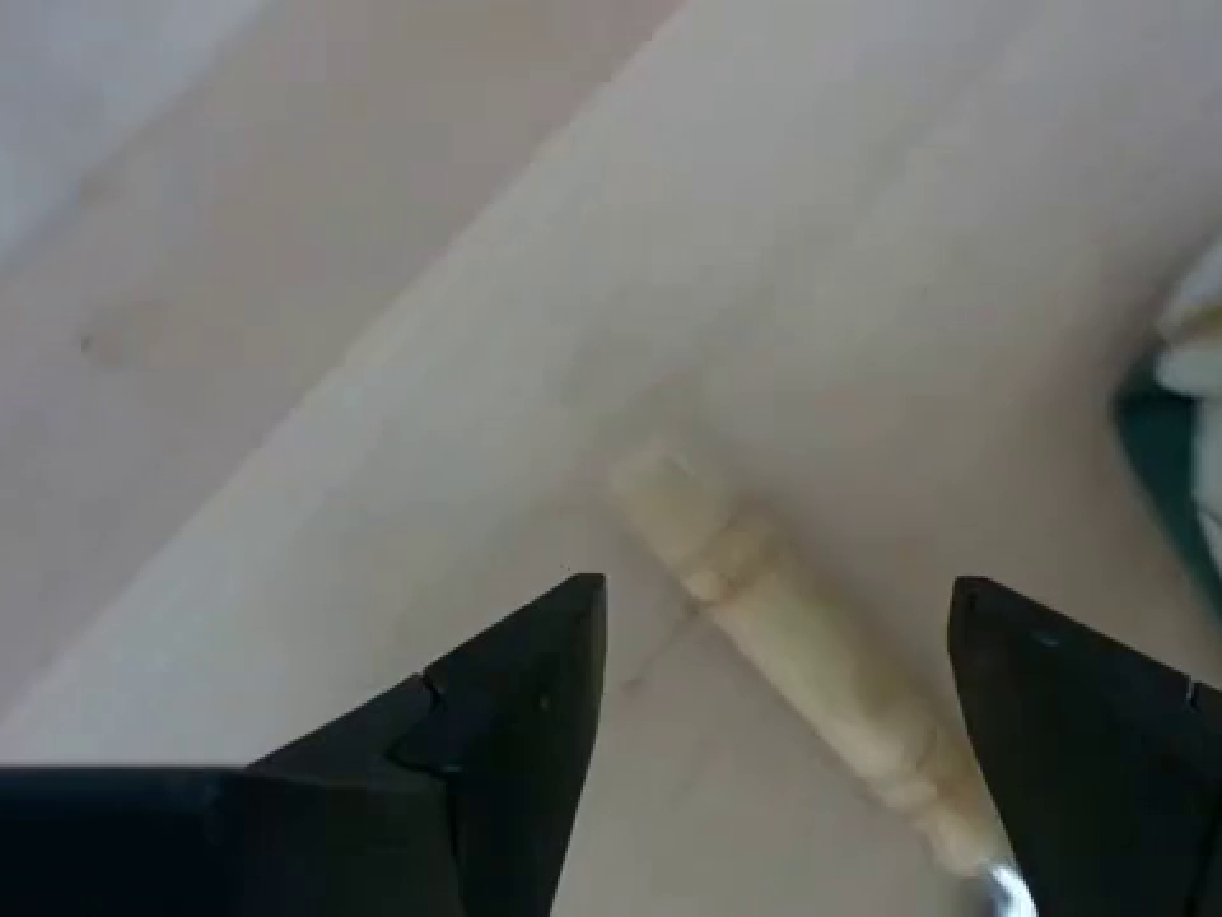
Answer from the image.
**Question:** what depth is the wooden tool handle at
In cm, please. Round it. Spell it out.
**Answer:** Fourteen centimetres

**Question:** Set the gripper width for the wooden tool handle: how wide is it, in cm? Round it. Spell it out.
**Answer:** Two centimetres

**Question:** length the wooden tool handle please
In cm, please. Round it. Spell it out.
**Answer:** Nine centimetres

